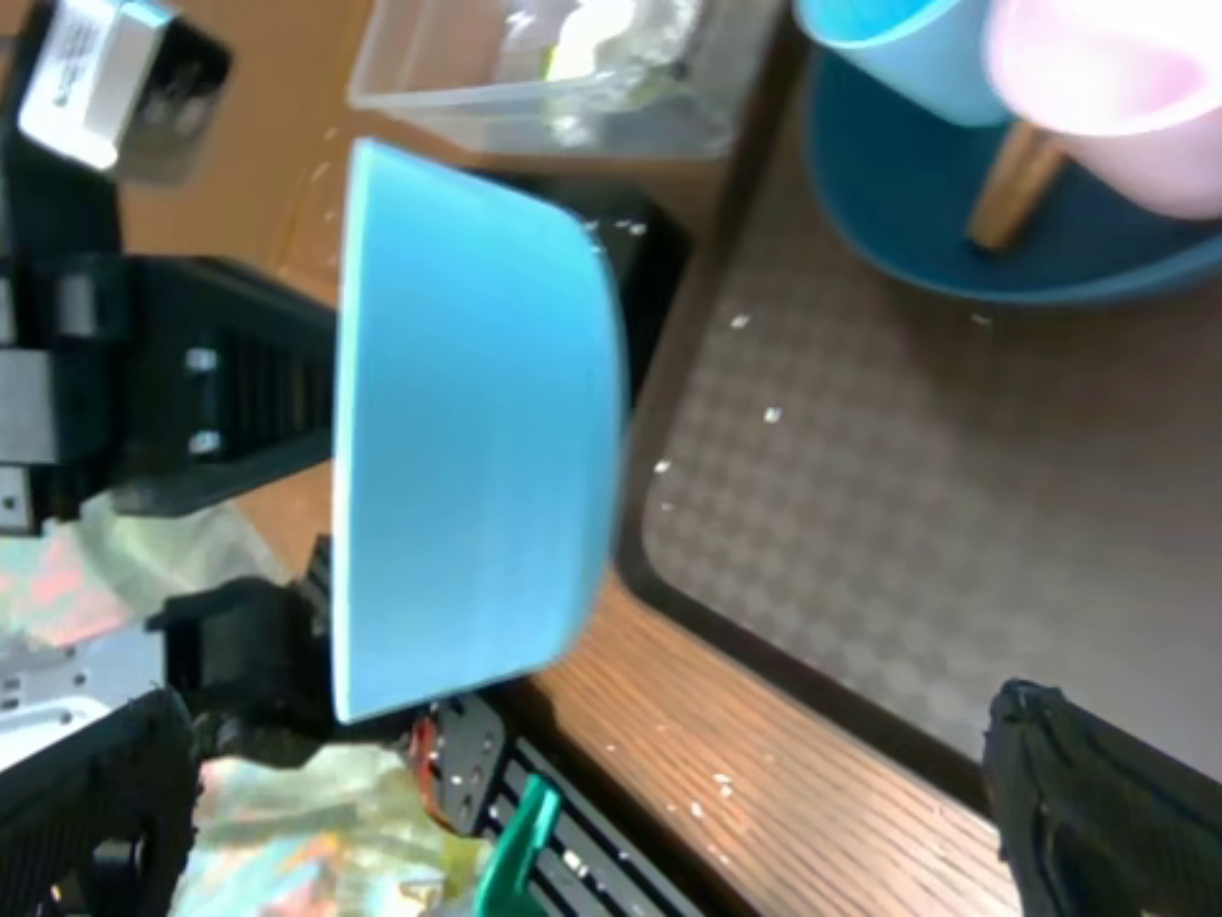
From one end to the other, the light blue cup at pixel (482, 340) is roughly nine centimetres.
In this image, the depth of the light blue cup at pixel (482, 340) is roughly fourteen centimetres.
